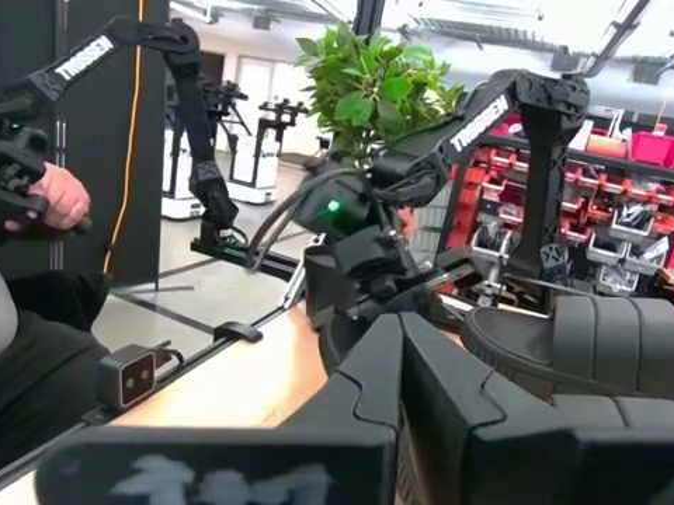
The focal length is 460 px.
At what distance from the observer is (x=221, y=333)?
1.940ft

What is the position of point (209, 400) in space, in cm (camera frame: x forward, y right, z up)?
(46.4, -12.9, -15.1)

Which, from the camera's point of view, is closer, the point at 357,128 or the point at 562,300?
the point at 562,300

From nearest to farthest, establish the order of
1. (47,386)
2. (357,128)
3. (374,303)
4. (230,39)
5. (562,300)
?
1. (562,300)
2. (374,303)
3. (357,128)
4. (47,386)
5. (230,39)

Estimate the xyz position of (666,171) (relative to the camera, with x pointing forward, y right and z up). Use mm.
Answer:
(1641, 1243, 305)

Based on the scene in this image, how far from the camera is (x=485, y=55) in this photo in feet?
12.466

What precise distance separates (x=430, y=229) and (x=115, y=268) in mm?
1611

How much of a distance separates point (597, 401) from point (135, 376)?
381 mm

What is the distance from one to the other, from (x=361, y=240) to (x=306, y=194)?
0.243ft

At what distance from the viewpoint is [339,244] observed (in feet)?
1.455

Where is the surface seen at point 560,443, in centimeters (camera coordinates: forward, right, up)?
(3.7, 1.9, -1.6)

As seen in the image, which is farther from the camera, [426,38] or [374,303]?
[426,38]

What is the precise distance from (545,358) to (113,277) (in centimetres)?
229.3

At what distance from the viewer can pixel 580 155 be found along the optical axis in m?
1.779

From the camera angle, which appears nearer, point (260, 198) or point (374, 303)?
point (374, 303)

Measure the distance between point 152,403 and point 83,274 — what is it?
65.6cm

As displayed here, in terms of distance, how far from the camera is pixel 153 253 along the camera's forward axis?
2.356 meters

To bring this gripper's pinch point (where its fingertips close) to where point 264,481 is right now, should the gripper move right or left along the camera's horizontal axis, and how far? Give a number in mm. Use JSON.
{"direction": "left", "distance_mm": 21}

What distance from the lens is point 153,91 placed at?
81.14 inches

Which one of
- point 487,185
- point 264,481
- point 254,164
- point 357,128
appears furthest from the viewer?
point 254,164

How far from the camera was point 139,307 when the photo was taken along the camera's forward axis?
2217 millimetres

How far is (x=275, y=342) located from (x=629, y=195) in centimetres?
167.3

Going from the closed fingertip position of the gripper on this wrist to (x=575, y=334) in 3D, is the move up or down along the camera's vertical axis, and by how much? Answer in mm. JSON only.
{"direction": "down", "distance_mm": 31}

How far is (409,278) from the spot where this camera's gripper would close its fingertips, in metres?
0.341

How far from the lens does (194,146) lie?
0.818 meters

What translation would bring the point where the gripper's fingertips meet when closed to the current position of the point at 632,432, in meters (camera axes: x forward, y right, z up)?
(-0.075, 0.008, 0.005)

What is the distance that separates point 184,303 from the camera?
2336 mm
